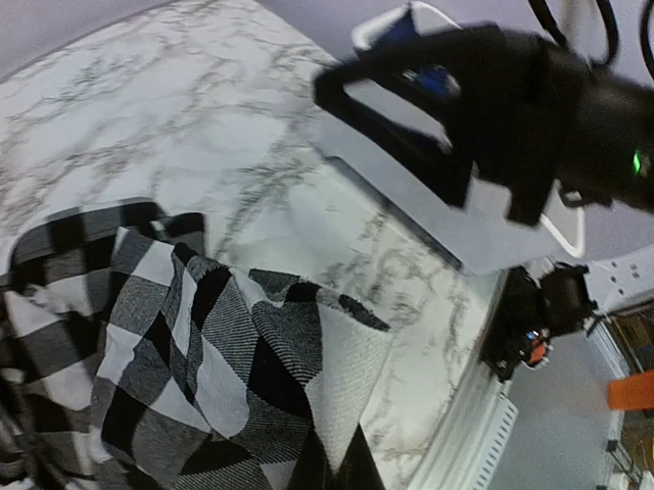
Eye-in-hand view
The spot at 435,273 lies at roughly 439 millimeters from the camera.
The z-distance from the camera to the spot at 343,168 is 438 millimeters.
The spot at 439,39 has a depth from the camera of 93 millimeters.
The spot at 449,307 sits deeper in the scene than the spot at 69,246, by 175 millimeters.
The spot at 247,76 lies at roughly 431 millimeters from the camera.
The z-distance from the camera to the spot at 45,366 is 184 millimeters.
